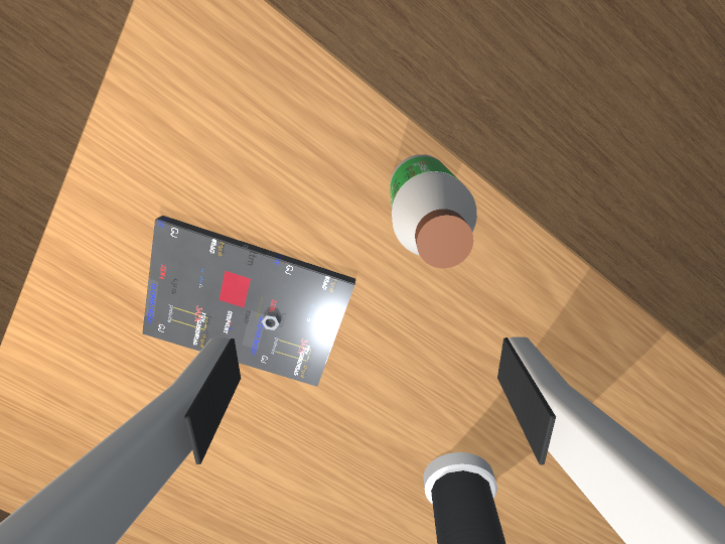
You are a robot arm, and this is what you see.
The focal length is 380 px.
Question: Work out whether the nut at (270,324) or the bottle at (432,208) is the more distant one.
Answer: the nut

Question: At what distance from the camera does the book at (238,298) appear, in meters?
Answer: approximately 0.39 m

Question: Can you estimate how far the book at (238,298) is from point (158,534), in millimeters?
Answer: approximately 455 mm

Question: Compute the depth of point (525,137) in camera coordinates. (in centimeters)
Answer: approximately 116 cm

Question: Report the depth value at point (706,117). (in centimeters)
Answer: approximately 112 cm

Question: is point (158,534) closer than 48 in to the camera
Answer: yes

